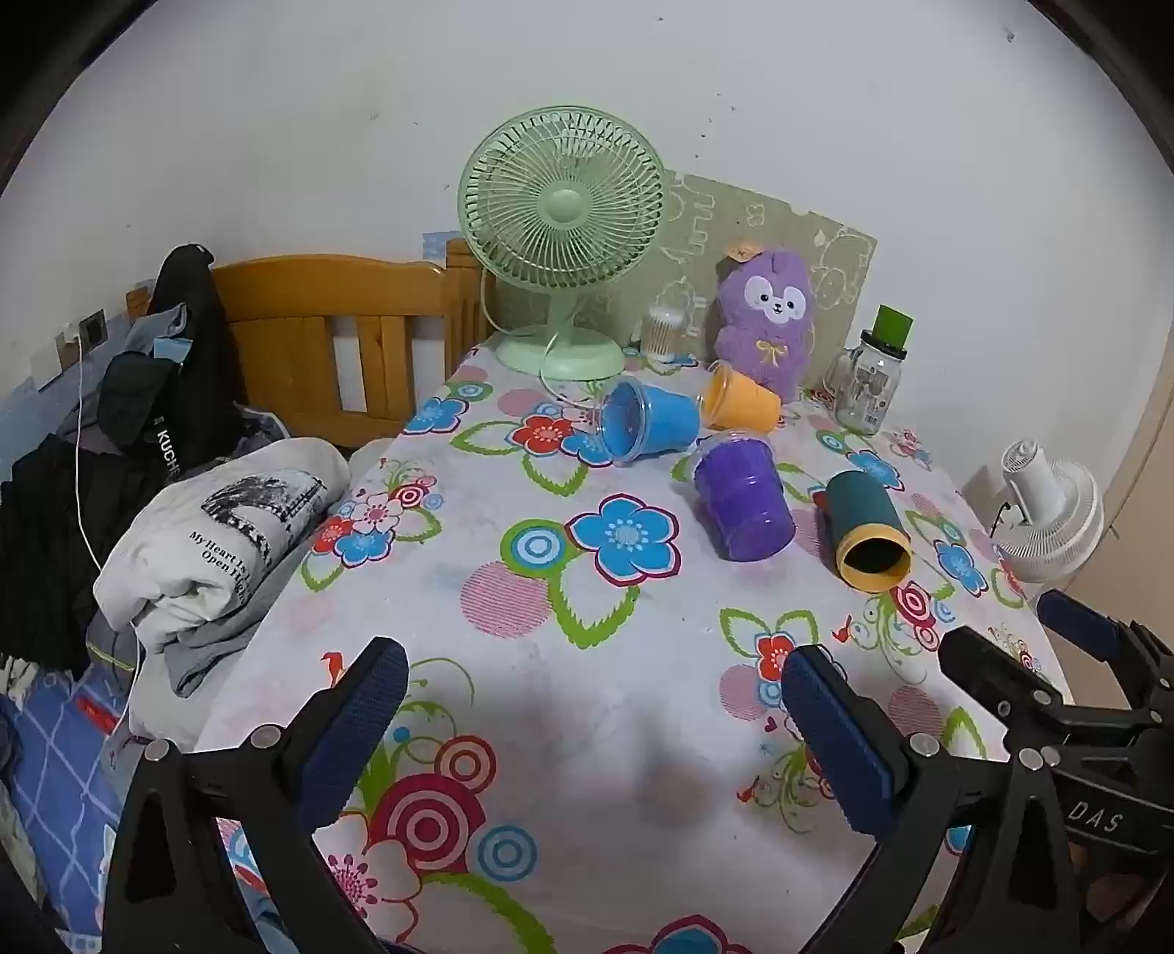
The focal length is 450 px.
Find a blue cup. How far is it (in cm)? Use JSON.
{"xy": [642, 419], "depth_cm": 36.8}
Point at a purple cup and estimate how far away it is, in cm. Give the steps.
Position in the image: (735, 478)
Opposite edges: (722, 434), (760, 559)
Size in the image = √((760 - 722)² + (559 - 434)²) = 131 px
Physical size ≈ 10.0 cm
Distance = focal length × physical size / size in the image = 450 × 10.0 / 131 = 34.4 cm
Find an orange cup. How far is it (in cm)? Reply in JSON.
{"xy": [731, 402], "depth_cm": 45.3}
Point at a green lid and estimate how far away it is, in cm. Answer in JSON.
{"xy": [890, 326], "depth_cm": 47.3}
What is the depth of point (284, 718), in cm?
18.4
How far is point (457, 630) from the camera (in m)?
0.253
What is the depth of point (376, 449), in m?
0.659
